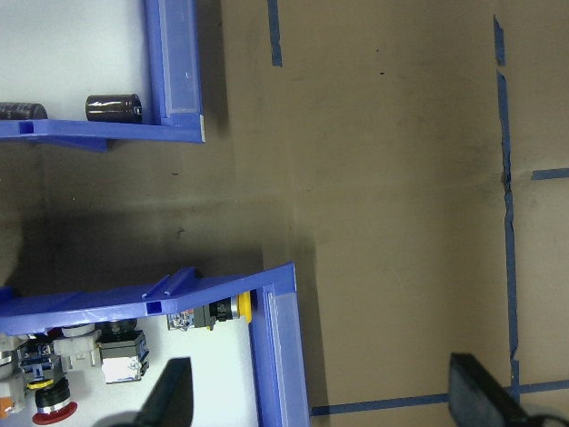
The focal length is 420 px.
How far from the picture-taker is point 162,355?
42.3 cm

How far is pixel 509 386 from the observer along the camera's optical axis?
0.459 meters

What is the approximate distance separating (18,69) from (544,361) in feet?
2.065

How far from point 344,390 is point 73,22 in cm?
47.0

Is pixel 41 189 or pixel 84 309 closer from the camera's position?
pixel 84 309

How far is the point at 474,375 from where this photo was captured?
126mm

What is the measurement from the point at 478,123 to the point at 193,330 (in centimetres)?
36.3

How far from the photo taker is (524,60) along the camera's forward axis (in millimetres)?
432

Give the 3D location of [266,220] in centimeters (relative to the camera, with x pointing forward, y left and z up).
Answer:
(43.8, 1.8, -0.7)

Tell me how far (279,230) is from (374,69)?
19.2cm

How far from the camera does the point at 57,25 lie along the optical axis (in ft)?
1.359

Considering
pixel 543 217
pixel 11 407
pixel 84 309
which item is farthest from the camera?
pixel 543 217

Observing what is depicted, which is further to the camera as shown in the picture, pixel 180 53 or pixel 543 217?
pixel 543 217

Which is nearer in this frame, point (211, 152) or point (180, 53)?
point (180, 53)

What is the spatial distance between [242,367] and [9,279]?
0.845ft

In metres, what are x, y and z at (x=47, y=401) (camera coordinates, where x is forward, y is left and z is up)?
(0.380, 0.214, -0.170)

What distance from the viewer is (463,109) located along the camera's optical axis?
0.434 metres

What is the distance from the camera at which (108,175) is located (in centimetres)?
43.1

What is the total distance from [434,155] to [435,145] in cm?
1.0

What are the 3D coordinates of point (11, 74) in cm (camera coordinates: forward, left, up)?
(41.6, 27.0, 13.8)

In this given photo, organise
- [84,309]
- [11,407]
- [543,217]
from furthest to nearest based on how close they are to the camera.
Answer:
[543,217], [11,407], [84,309]

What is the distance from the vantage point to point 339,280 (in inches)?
17.53

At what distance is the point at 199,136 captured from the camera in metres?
0.369
